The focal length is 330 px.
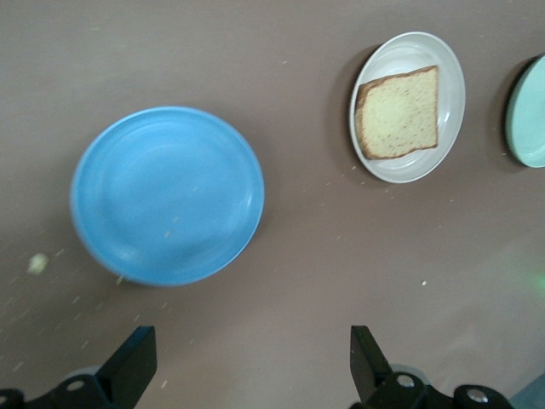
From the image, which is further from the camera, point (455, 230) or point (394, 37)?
point (455, 230)

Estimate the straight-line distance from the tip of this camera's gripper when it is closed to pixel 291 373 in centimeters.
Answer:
41.9

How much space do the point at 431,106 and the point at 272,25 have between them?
24.5cm

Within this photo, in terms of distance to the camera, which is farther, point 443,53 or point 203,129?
point 443,53

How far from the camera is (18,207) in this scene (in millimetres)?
324

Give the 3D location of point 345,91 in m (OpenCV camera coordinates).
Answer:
(0.091, -0.151, 0.428)

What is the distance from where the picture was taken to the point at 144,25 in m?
0.323

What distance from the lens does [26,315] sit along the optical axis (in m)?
0.354

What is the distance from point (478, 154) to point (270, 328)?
44.8cm

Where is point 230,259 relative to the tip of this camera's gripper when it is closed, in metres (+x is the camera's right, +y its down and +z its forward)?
(-0.045, 0.001, 0.240)

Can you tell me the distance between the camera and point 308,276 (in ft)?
1.599

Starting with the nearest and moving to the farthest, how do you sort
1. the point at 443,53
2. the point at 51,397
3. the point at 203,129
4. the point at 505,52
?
the point at 51,397, the point at 203,129, the point at 443,53, the point at 505,52

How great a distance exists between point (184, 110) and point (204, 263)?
7.10 inches

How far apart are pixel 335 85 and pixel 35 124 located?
0.333 m

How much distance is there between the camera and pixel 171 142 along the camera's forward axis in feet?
1.158

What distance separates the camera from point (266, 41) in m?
0.372

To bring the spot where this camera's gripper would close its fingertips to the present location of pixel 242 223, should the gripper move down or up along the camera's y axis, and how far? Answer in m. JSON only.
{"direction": "up", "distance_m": 0.043}

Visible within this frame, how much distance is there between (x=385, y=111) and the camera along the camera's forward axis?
1.413 ft

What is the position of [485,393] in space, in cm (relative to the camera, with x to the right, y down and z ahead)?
(6.0, 5.3, 9.3)

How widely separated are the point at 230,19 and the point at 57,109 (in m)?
0.197

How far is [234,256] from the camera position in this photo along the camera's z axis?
1.327 feet

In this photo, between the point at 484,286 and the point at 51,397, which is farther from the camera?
the point at 484,286

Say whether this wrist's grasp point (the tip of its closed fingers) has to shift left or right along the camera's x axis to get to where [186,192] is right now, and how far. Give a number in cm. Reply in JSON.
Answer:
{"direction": "left", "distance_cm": 9.1}

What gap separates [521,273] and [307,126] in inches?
24.39

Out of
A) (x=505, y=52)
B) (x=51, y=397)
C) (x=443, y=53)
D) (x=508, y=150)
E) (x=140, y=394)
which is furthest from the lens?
(x=508, y=150)

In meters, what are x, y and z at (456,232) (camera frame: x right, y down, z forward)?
(0.324, 0.043, 0.588)

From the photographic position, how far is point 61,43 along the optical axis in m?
0.302
